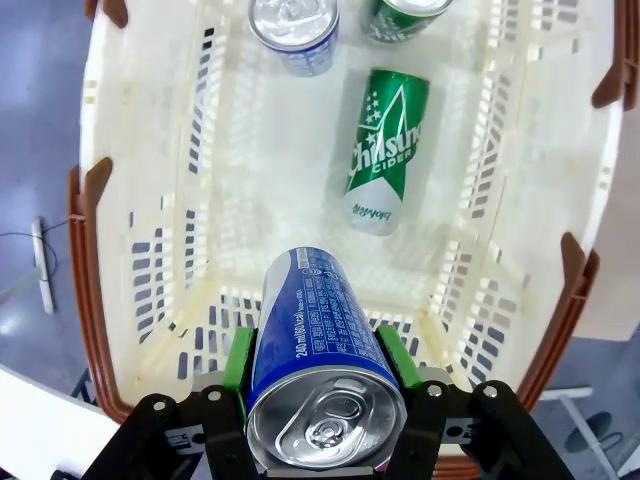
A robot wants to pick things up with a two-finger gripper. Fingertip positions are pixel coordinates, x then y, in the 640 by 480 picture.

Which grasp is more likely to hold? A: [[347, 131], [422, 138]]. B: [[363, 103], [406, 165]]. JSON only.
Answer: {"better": "A", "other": "too_narrow"}

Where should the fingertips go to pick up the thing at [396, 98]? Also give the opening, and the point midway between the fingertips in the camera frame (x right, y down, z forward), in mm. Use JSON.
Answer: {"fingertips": [[340, 143], [420, 161]], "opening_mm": 71, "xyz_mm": [54, -81, 301]}

